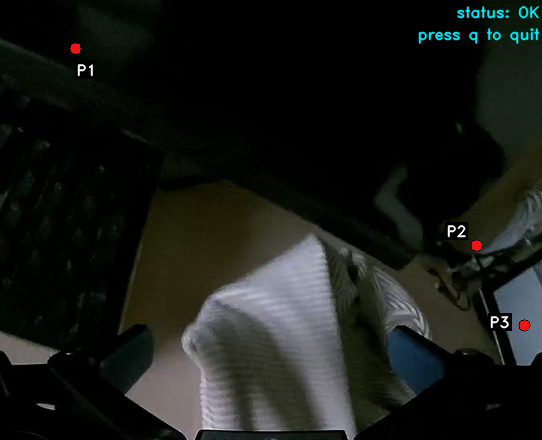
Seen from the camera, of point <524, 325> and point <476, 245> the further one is point <476, 245>.
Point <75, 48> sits 15.9cm from the camera.
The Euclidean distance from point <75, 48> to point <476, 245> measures 61.3cm.
